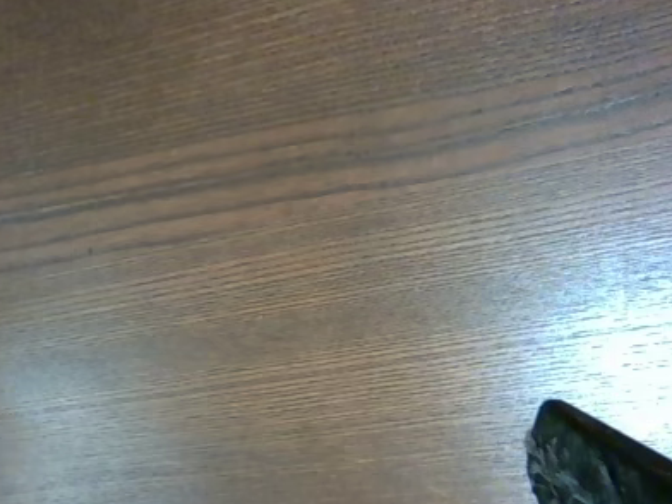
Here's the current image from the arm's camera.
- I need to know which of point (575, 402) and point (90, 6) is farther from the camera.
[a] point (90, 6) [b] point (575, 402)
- b
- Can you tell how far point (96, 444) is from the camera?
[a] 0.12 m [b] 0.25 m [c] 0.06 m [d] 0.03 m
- b
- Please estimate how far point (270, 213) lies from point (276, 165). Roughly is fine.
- 0.02 m
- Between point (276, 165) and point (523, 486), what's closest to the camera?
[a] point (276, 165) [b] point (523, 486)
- a
